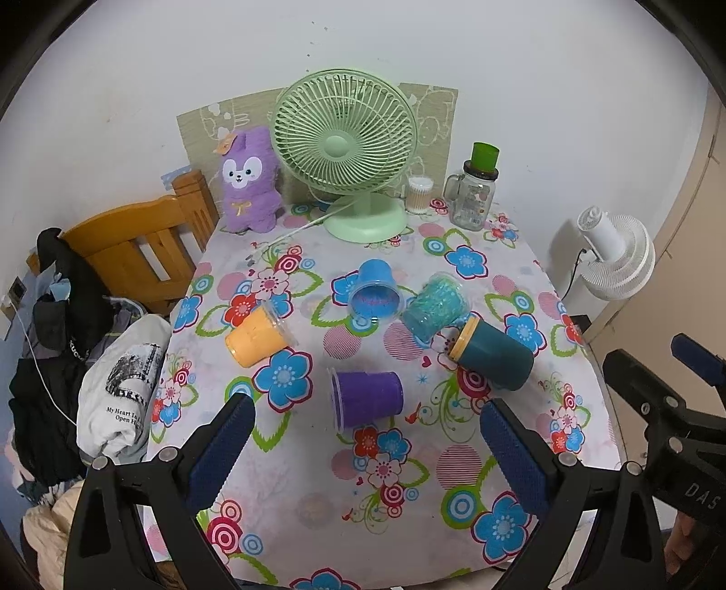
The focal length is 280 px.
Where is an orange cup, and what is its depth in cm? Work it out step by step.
Position in the image: (263, 332)
Endpoints: (245, 318), (269, 356)
Size in pixels = √((269 - 245)² + (356 - 318)²) = 45 px
Real size ≈ 5.9 cm
Depth = focal length · real size / size in pixels = 280 · 5.9 / 45 = 36.7 cm
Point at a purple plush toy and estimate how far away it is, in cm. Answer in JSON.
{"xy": [250, 164], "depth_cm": 45.6}
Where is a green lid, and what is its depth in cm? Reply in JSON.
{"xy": [485, 154], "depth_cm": 42.3}
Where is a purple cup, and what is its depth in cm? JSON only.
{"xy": [364, 398], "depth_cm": 28.3}
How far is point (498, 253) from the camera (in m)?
0.51
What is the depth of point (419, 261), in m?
0.49
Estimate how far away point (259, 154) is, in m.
0.45
